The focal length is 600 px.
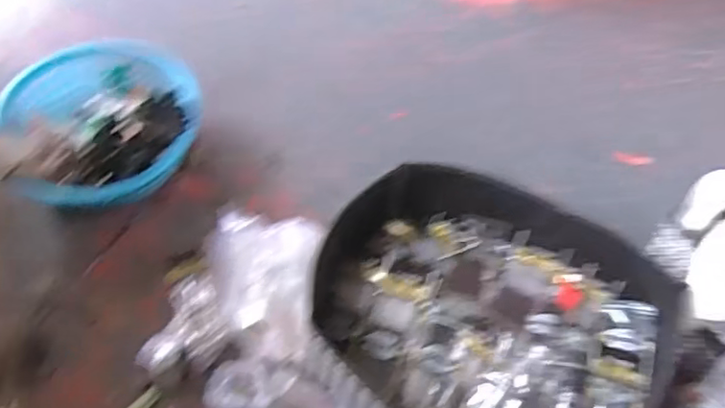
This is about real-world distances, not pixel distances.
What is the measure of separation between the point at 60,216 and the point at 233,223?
0.281 metres

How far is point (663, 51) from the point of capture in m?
1.309

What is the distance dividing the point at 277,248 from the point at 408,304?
22.7 cm

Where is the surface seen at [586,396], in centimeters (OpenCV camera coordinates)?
(27.6, 24.0, 75.0)

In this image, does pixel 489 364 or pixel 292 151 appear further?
pixel 292 151

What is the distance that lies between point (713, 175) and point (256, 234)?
2.065 feet

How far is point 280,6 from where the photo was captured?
1340 mm

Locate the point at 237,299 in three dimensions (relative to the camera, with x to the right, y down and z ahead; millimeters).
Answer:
(-184, 139, 862)

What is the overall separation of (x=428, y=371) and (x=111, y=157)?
1.873 ft

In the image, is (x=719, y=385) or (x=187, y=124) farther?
(x=187, y=124)

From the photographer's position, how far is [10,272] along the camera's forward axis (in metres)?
0.897

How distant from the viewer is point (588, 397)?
74.9 centimetres

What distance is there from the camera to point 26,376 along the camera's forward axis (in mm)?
814

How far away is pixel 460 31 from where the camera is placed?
4.307 ft

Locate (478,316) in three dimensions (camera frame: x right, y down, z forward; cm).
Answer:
(15.0, 14.8, 79.3)

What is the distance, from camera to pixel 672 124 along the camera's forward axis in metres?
1.149

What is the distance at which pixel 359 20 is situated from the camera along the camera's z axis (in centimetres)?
129.9

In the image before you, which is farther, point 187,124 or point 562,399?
point 187,124

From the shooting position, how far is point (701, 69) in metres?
1.228

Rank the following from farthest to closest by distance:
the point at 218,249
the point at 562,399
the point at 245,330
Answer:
the point at 218,249 → the point at 245,330 → the point at 562,399

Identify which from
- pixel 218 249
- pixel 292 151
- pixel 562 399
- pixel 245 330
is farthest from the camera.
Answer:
pixel 292 151

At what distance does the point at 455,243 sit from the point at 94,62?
2.292 feet

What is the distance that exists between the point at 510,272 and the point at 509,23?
2.266 feet
